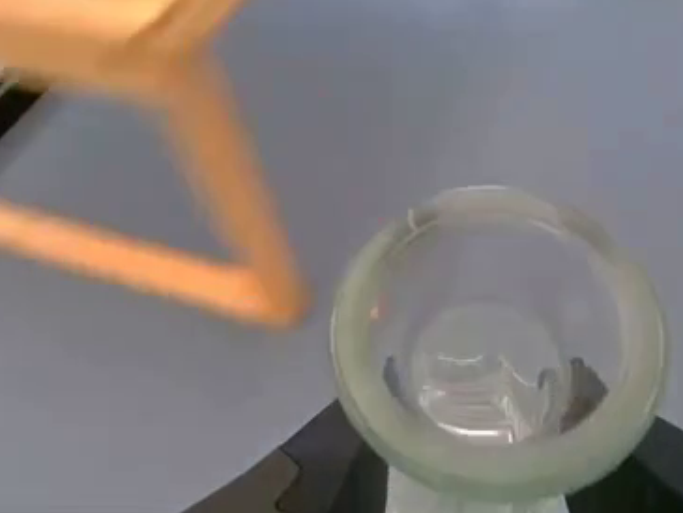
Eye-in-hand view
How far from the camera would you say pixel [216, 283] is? 12.5 inches
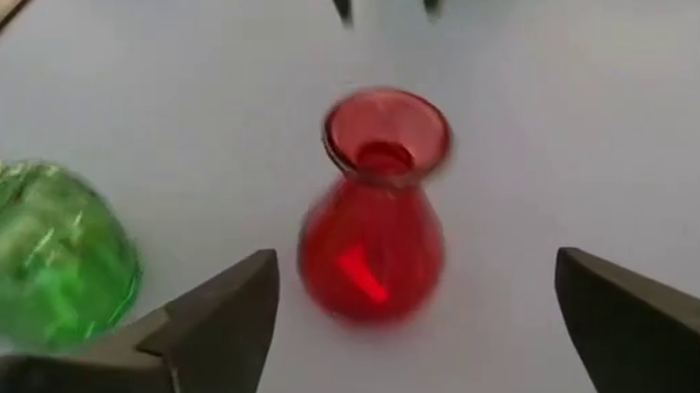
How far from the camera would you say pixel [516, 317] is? 8.4 inches
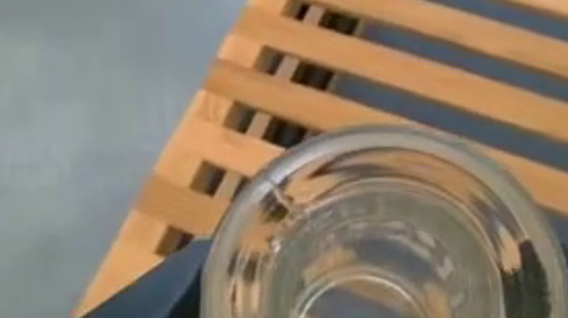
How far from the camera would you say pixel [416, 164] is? 3.6 inches
